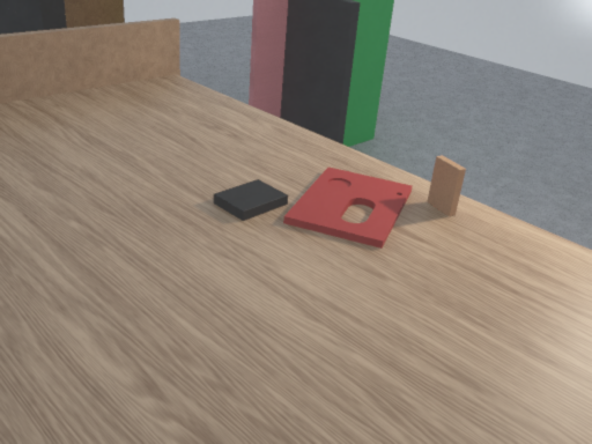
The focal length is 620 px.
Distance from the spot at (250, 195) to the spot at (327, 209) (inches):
4.7 inches
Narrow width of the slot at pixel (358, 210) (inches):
1.7 inches
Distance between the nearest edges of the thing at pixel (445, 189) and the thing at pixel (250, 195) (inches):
9.1 inches
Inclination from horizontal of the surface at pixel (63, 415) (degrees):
0°
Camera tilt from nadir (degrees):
61°
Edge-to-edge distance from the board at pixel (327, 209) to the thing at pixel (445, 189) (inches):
1.2 inches
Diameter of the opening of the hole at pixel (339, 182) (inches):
1.5 inches
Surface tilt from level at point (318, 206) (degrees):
0°
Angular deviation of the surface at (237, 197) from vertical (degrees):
90°
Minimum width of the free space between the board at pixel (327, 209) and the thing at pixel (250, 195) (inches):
0.7 inches
